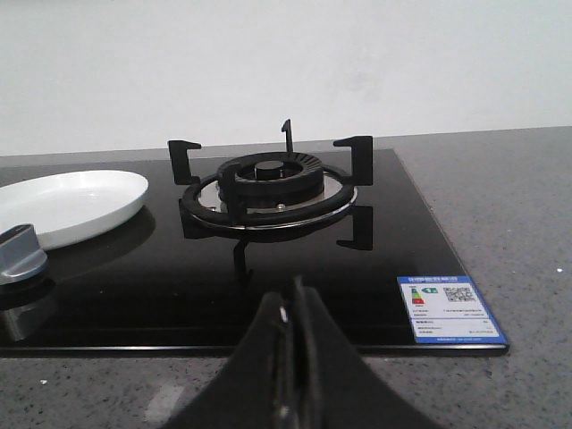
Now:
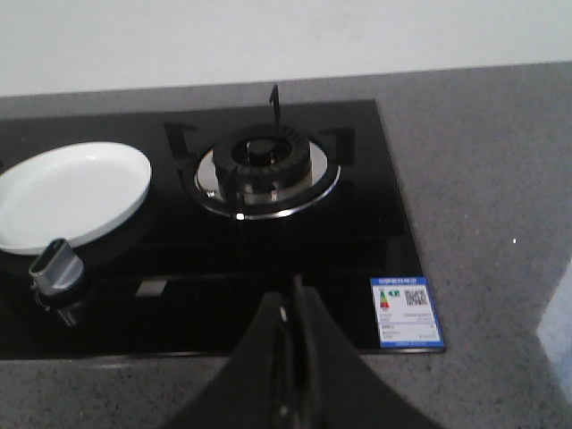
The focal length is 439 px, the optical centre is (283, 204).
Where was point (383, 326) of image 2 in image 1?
[418, 322]
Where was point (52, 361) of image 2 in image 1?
out of view
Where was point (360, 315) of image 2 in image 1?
[386, 312]
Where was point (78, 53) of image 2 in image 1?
[98, 113]
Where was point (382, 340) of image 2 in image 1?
[418, 336]
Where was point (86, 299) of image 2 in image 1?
[40, 297]
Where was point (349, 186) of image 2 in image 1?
[368, 210]
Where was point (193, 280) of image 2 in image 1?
[175, 280]
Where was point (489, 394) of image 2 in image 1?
out of view
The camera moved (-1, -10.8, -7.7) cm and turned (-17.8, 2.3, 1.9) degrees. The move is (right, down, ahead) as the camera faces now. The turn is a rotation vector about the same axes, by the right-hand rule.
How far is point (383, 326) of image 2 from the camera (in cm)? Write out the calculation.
In image 1: (418, 322)
Lens distortion: small
Without the rotation = (418, 322) rotated by (17.8, -2.3, -1.9) degrees = (396, 178)
Shift in y = 178 - 326 = -148 px
Pixels from centre = 178 - 204 = -26 px
Depth = (focal length · move down - pixels from centre · move ahead) / shift = (439 · (-10.8) - (-26) · (-7.7)) / (-148) = (-4741.2 - 200.2) / (-148) = -4941.4 / (-148) = 33.4 cm
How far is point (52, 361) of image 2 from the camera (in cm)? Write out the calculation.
In image 1: out of view, so can't triangulate
Depth ≈ 34.6 cm
